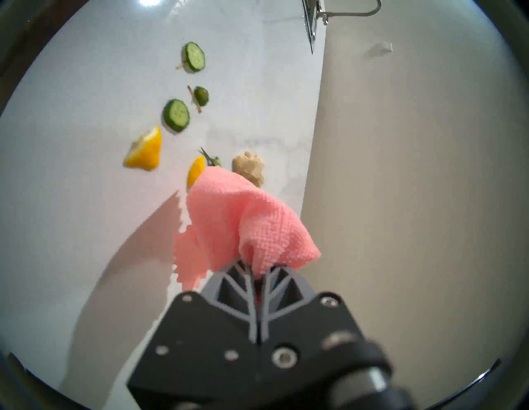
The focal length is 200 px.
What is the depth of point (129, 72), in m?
0.13
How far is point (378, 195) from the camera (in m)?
0.91
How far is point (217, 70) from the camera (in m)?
0.22
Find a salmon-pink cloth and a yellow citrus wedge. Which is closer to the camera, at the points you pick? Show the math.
Salmon-pink cloth: pixel (237, 221), depth: about 11.8 cm
Yellow citrus wedge: pixel (144, 154), depth: about 14.6 cm
Depths: 11.8 < 14.6
Answer: salmon-pink cloth
